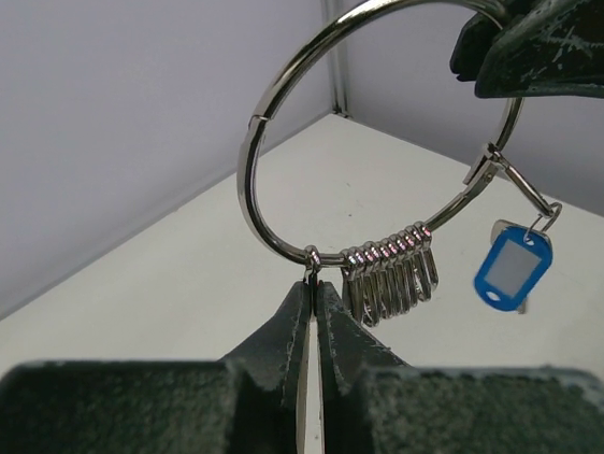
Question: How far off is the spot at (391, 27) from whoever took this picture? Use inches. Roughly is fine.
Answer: 30

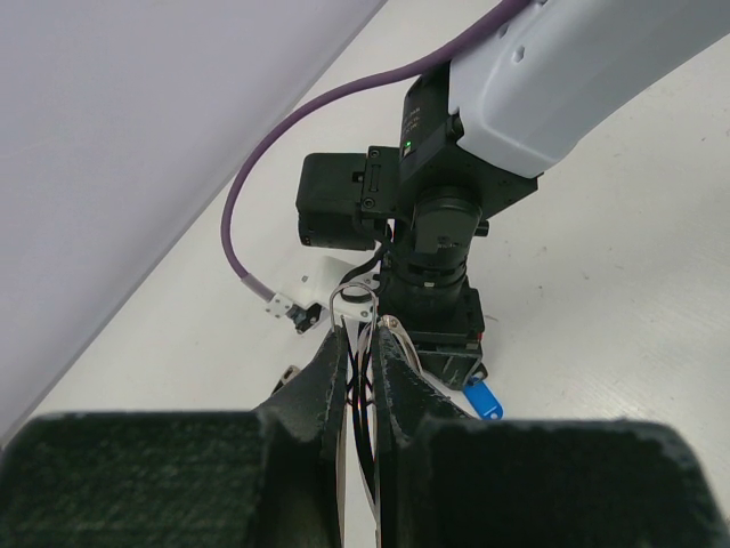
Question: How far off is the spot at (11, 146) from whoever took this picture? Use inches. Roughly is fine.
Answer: 21

